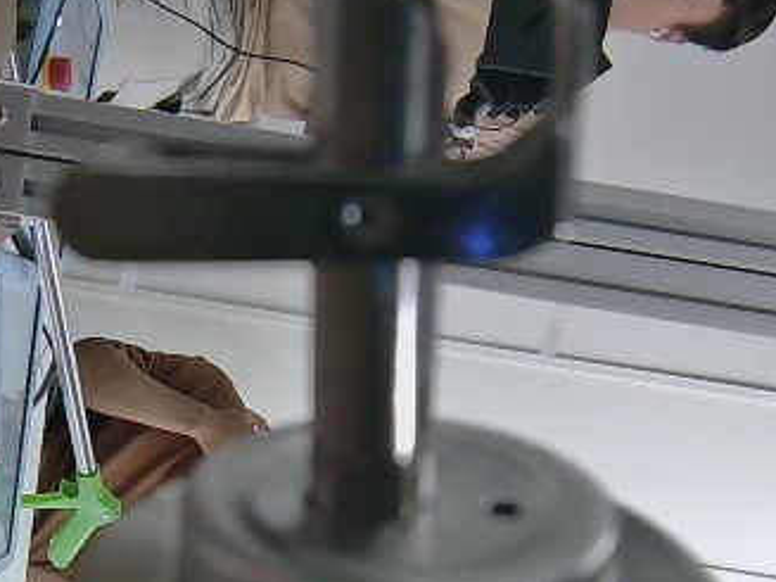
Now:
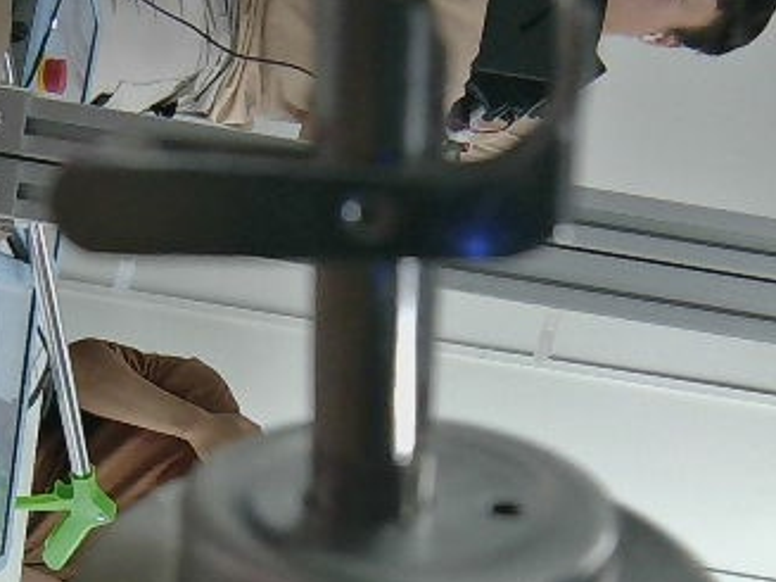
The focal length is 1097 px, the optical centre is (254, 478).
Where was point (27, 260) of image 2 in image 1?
[32, 257]
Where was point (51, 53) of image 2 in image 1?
[55, 51]
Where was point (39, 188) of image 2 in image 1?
[44, 186]
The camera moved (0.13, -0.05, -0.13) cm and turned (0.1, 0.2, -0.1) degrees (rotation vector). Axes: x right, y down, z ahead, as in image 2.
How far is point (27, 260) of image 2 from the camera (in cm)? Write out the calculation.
In image 1: (32, 257)
Lens distortion: small
Corrected for the turn = (32, 257) rotated by (-0.1, -0.2, 0.1) degrees = (28, 258)
Parallax in y = 258 - 260 = -2 px, too small to triangulate
Depth ≈ 99.2 cm
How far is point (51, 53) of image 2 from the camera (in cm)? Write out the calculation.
In image 1: (55, 51)
Lens distortion: small
Corrected for the turn = (55, 51) rotated by (-0.1, -0.2, 0.1) degrees = (52, 53)
Parallax in x = 52 - 51 = 1 px, too small to triangulate
Depth ≈ 93.8 cm
